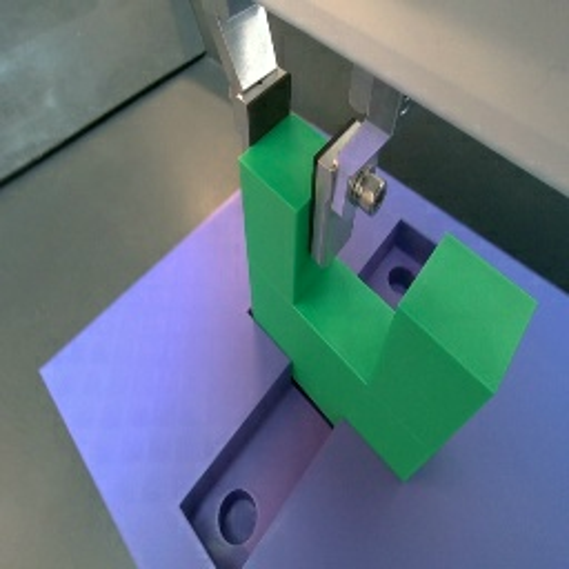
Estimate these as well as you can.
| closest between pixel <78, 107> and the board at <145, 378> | board at <145, 378> |
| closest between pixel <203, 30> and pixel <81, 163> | pixel <81, 163> |
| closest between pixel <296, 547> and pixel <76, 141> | pixel <296, 547> |
